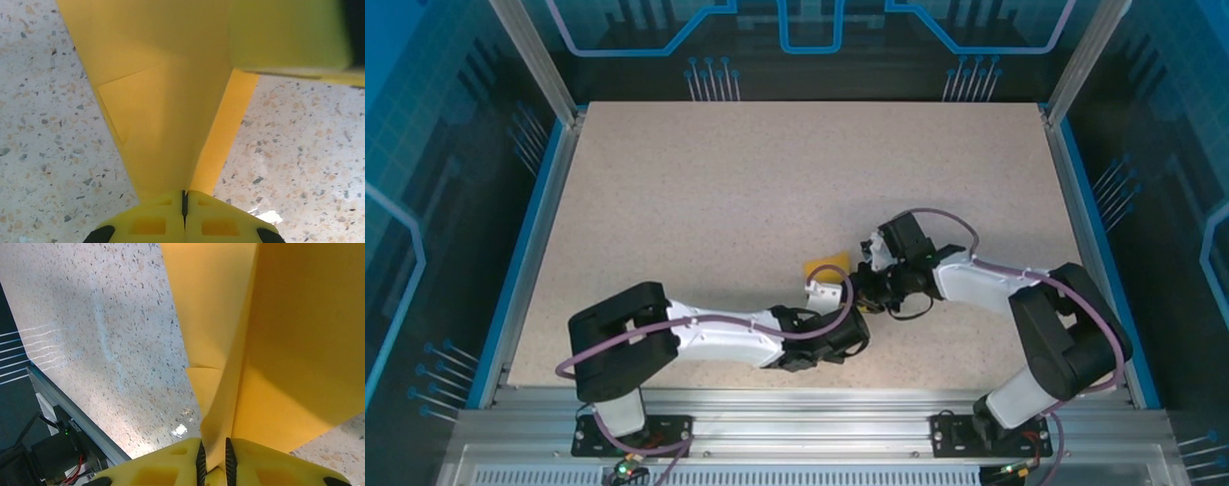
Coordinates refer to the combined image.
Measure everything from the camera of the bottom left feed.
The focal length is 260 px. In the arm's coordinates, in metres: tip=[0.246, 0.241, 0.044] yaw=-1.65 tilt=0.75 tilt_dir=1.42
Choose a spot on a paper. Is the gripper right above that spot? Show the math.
Paper: pixel (296, 325)
Spot straight below the gripper: (268, 408)
Error right in the picture ≈ 0.009 m
Error up in the picture ≈ 0.040 m
Picture right, in the arm's axes = (cos(yaw), sin(yaw)) = (cos(-1.65), sin(-1.65)) = (-0.079, -0.997)
Picture up, in the arm's axes = (-sin(yaw), cos(yaw)) = (0.997, -0.079)
Move = error right × picture right + error up × picture up = 0.009 × (-0.079, -0.997) + 0.040 × (0.997, -0.079) = (0.039, -0.012) m
Target = tip + move = (0.246, 0.241) + (0.039, -0.012) = (0.285, 0.229) m
Length of the move = √(0.039² + (-0.012)²) = 0.041 m
Lined up (within 0.02 m)? 0.041 ≥ 0.02, so no
